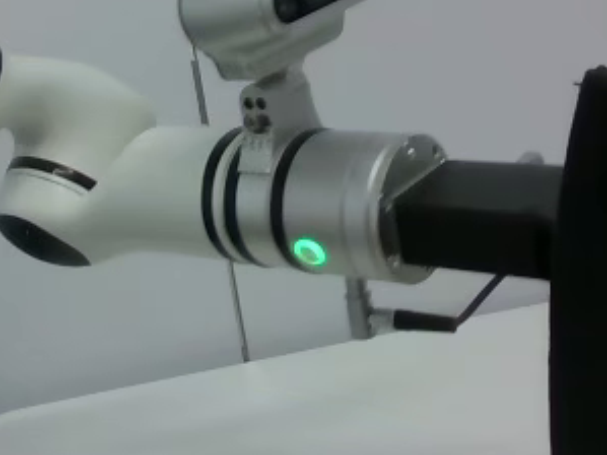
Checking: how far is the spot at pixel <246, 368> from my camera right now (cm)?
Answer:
83.4 cm
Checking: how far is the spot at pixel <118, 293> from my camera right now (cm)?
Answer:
84.1 cm
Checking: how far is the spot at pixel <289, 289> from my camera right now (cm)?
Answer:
86.5 cm
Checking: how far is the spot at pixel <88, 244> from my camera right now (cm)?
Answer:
57.2 cm
